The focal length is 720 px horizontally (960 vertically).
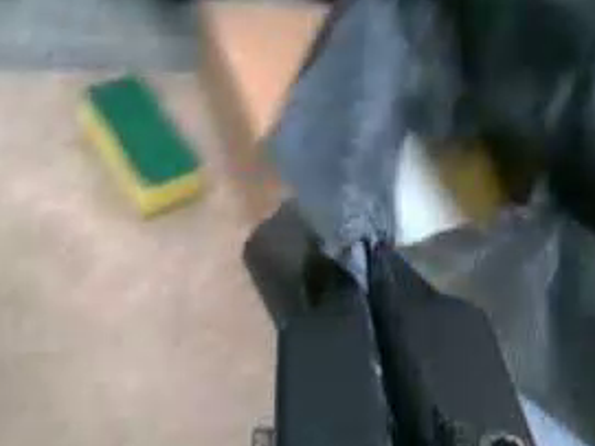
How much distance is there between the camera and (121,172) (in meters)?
0.621

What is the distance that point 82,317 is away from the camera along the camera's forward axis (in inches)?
21.76

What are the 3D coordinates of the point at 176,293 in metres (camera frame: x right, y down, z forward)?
(-0.102, 0.045, 0.599)

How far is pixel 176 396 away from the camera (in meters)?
0.543

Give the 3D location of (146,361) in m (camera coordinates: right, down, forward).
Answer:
(-0.119, 0.081, 0.551)

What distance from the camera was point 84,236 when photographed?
0.596m

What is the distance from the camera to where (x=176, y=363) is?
0.561 m

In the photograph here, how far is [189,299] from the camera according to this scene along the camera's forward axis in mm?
600

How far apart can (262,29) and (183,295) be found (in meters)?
0.250

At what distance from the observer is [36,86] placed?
67.1cm

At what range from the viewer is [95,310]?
0.560 meters

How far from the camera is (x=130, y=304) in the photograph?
0.577 m

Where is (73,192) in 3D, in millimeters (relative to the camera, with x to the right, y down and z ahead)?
(-195, -20, 618)

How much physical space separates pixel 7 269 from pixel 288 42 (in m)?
0.339
